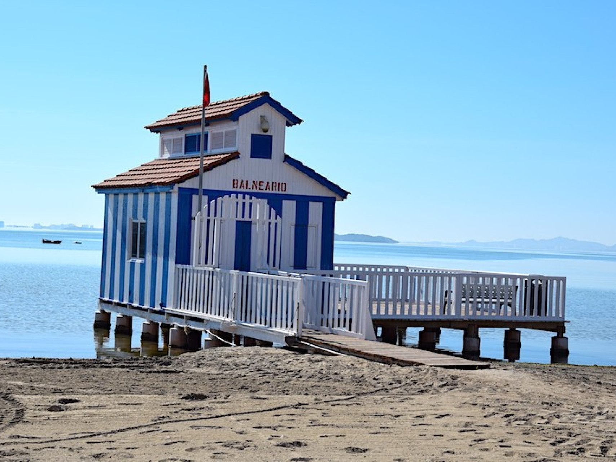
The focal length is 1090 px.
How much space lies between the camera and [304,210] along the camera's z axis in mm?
23800

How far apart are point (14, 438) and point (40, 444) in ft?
1.15

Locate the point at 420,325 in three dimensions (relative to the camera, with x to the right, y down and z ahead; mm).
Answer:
(2226, 1866, 21550)

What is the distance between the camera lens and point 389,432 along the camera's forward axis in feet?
34.0

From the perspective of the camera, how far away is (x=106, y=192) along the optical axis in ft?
87.2

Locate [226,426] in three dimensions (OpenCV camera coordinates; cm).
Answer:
(-79, 188, 1052)

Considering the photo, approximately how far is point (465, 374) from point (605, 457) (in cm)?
457

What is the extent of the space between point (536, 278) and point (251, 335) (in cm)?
655

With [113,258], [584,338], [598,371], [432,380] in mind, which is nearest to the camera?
[432,380]

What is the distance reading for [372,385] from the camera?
1363cm

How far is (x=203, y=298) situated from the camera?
21.4 metres

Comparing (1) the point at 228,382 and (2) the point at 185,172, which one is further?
(2) the point at 185,172

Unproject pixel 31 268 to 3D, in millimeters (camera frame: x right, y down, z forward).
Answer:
(-18971, 2560, 75080)

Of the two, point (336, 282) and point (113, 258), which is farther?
point (113, 258)

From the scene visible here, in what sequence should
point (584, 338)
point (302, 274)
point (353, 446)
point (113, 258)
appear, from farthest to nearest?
point (584, 338) → point (113, 258) → point (302, 274) → point (353, 446)

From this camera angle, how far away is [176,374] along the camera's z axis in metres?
14.9

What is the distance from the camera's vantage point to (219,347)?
1941 cm

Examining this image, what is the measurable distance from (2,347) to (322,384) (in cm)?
1304

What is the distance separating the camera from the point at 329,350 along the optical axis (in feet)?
54.3

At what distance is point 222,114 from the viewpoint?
23950 mm

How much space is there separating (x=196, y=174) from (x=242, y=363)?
7.31m

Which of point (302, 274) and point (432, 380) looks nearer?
point (432, 380)

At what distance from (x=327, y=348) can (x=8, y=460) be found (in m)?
8.21
